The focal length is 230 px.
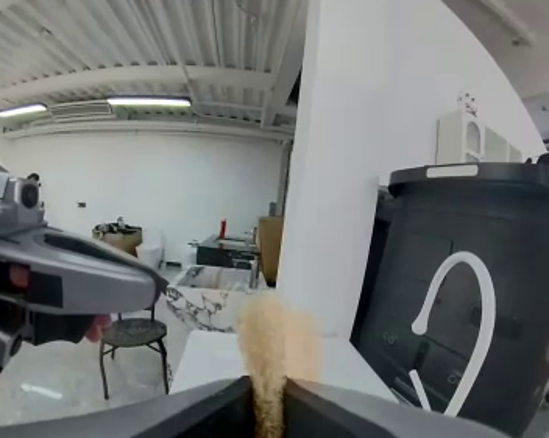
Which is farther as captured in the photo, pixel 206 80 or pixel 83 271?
pixel 206 80

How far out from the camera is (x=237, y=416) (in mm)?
72

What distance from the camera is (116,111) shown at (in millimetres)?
3668

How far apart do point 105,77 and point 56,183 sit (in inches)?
109.40

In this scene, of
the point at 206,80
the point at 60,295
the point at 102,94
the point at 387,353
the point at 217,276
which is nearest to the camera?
the point at 60,295

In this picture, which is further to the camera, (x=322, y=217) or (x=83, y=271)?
(x=322, y=217)

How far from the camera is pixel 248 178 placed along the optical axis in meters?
4.452

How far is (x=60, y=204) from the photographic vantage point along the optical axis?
384.2 cm

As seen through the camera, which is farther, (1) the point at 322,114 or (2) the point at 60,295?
(1) the point at 322,114

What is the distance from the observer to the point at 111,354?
5.078 feet

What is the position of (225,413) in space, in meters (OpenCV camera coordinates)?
(-0.018, 0.070, 0.066)

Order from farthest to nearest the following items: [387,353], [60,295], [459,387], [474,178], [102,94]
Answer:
[102,94] > [387,353] > [474,178] > [459,387] > [60,295]

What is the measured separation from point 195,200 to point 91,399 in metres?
3.633

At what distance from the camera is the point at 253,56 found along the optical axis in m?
2.585

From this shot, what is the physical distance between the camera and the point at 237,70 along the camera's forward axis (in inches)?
110.51

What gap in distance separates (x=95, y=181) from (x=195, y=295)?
455.0cm

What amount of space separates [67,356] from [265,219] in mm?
2149

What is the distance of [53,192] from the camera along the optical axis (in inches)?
150.21

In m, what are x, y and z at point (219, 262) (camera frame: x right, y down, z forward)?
(-0.438, 0.338, 1.789)

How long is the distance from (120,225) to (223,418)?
4.354 meters

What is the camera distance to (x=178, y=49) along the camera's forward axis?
7.721ft

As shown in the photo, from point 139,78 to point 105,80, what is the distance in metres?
0.508

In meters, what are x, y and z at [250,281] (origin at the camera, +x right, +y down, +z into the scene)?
(-0.129, 0.331, 1.211)
